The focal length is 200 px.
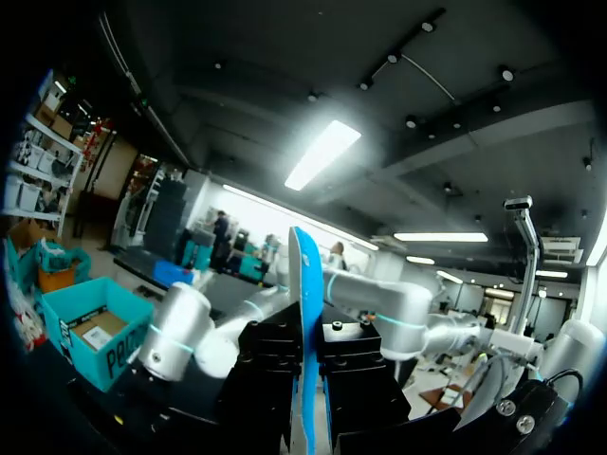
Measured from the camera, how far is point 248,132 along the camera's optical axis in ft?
10.442

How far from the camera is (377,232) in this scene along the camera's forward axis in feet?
16.507

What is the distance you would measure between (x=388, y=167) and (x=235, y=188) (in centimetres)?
377.0

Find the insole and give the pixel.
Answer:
(303, 284)

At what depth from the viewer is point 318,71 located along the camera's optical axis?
5.379 feet

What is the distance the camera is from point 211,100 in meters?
2.453

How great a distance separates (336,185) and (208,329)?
376.8cm

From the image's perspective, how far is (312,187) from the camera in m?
4.410

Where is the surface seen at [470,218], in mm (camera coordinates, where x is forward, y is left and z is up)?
(2925, -3127, 273)

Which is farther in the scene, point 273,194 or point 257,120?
point 273,194

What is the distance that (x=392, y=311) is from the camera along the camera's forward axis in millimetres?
398

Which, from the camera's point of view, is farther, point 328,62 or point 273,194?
point 273,194

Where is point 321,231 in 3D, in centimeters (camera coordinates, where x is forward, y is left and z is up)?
(516.0, -32.7, 2.3)

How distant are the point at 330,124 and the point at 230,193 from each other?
13.238ft

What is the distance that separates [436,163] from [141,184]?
5.510m

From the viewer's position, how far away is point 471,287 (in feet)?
13.653

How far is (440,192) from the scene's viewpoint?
110.50 inches

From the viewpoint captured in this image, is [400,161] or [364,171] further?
[364,171]
